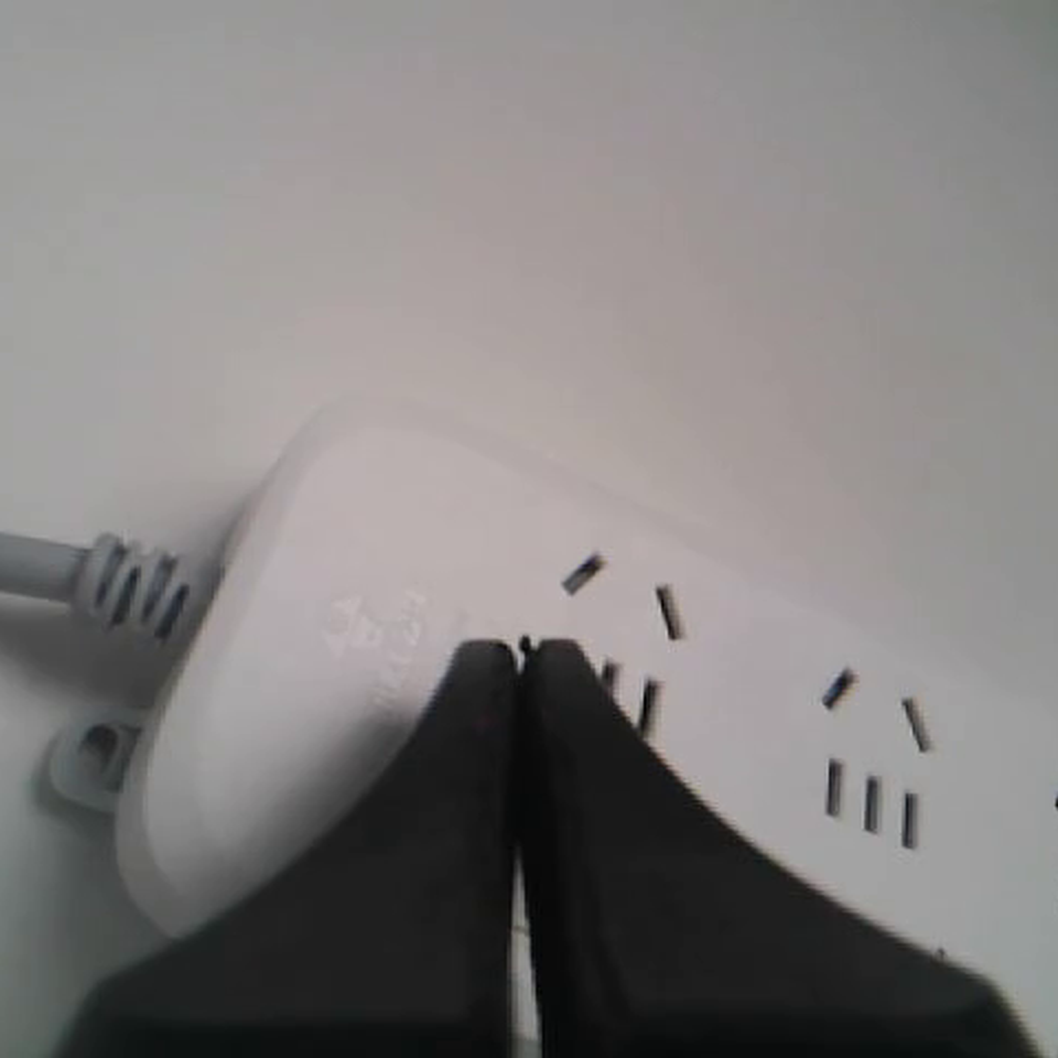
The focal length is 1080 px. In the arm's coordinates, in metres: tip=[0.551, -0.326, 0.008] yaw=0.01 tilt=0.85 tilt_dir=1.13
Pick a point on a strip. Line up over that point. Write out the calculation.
Strip: at (353, 530)
Going straight down, the gripper lands at: (387, 802)
Offset right in the image ≈ -0.015 m
Offset up in the image ≈ 0.031 m
Image right, in the arm's axes = (cos(yaw), sin(yaw)) = (cos(0.01), sin(0.01)) = (1.000, 0.010)
Image up, in the arm's axes = (-sin(yaw), cos(yaw)) = (-0.010, 1.000)
Move = offset right × image right + offset up × image up = -0.015 × (1.000, 0.010) + 0.031 × (-0.010, 1.000) = (-0.015, 0.031) m
New position = tip + move = (0.551, -0.326) + (-0.015, 0.031) = (0.536, -0.295) m
Distance to move = √((-0.015)² + 0.031²) = 0.034 m
Lined up before the move (within 0.02 m)? 0.034 ≥ 0.02, so no
